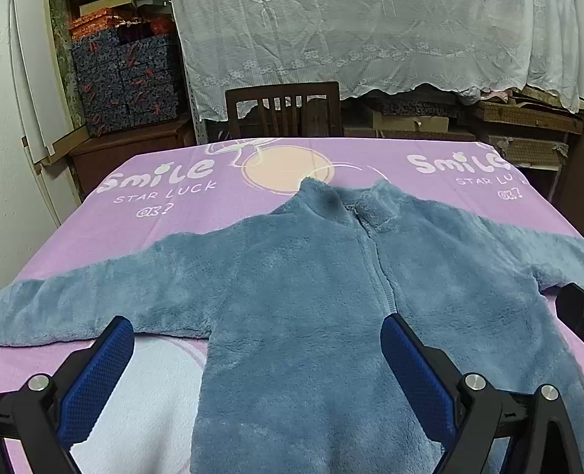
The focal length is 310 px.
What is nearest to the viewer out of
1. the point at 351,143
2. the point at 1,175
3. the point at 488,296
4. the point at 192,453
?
the point at 192,453

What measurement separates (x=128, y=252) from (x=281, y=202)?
22.5cm

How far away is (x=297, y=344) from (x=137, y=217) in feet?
1.08

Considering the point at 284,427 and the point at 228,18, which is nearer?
the point at 284,427

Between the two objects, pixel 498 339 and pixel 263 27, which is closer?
pixel 498 339

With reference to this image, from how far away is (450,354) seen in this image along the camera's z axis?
208mm

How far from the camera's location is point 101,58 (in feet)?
3.33

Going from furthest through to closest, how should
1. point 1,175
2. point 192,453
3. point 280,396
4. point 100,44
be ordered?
1. point 100,44
2. point 1,175
3. point 280,396
4. point 192,453

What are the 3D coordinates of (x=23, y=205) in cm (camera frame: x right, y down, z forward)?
(-107.4, -12.3, 87.7)

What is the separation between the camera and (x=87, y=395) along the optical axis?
2.52 inches

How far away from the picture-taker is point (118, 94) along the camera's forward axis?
1121mm

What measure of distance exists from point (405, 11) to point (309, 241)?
3.467 feet

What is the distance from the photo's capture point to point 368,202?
376 mm

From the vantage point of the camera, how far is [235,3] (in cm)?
81.1

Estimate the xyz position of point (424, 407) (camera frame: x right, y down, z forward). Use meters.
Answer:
(0.041, 0.050, 0.075)

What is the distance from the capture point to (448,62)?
946mm

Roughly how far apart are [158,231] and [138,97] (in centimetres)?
108.4

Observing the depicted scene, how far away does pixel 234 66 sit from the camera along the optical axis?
94.5cm

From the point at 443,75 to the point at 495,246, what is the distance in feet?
3.23

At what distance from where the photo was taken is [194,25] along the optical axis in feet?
2.78

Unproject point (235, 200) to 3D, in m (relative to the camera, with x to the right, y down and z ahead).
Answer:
(-0.083, -0.055, 0.448)

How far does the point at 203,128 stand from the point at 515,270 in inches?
47.09

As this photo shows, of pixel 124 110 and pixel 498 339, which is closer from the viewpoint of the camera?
pixel 498 339
